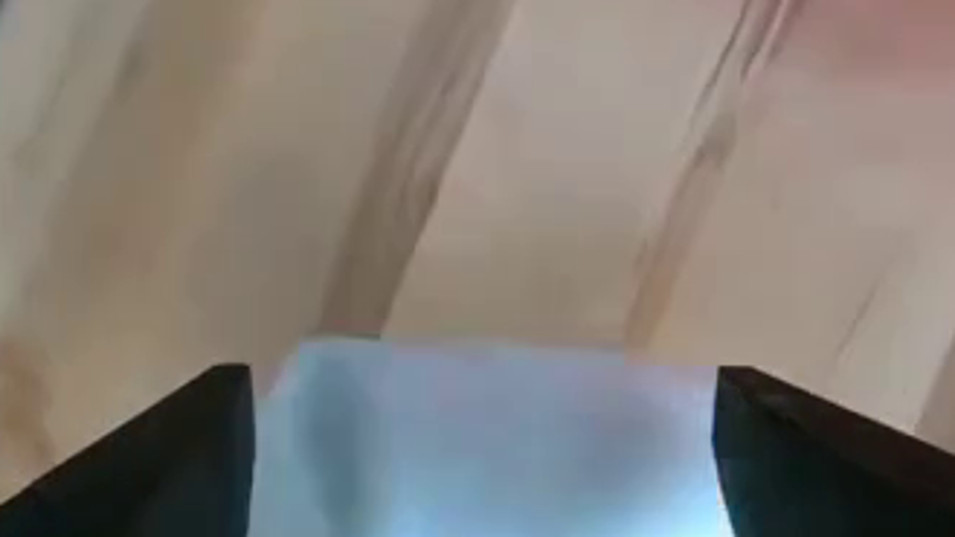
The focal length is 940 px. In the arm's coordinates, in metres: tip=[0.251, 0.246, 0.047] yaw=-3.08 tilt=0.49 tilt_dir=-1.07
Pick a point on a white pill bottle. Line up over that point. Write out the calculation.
White pill bottle: at (480, 506)
Spot straight below the gripper: (529, 379)
Error right in the image ≈ -0.006 m
Error up in the image ≈ -0.017 m
Image right, in the arm's axes = (cos(yaw), sin(yaw)) = (cos(-3.08), sin(-3.08)) = (-0.998, -0.062)
Image up, in the arm's axes = (-sin(yaw), cos(yaw)) = (0.062, -0.998)
Move = error right × image right + error up × image up = -0.006 × (-0.998, -0.062) + (-0.017) × (0.062, -0.998) = (0.005, 0.017) m
New position = tip + move = (0.251, 0.246) + (0.005, 0.017) = (0.256, 0.263) m
Distance to move = √(0.005² + 0.017²) = 0.018 m
Lined up before moving (within 0.02 m)? 0.018 < 0.02, so yes
